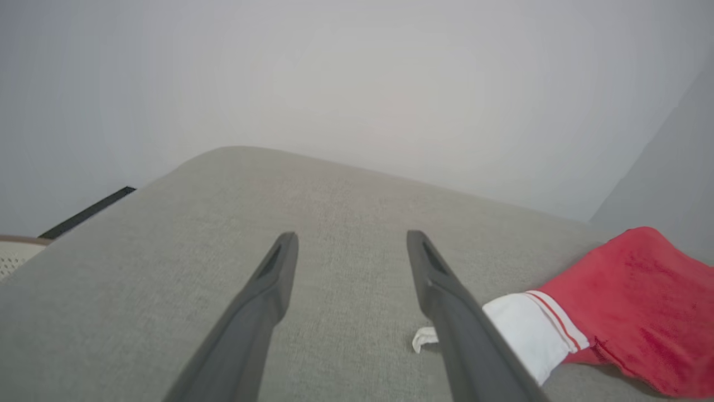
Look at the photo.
d_depth(the spot at pixel (286, 48), the spot at pixel (75, 343)) = 40.0 cm
sensor-to-white sleeve at pixel (530, 329) distance = 20.8 cm
range to the spot at pixel (298, 57) = 59.1 cm
Euclidean distance the white sleeve at pixel (530, 329) to the spot at pixel (298, 57) = 61.4 cm
the spot at pixel (254, 132) depth = 70.4 cm
the spot at pixel (391, 54) depth = 56.4 cm
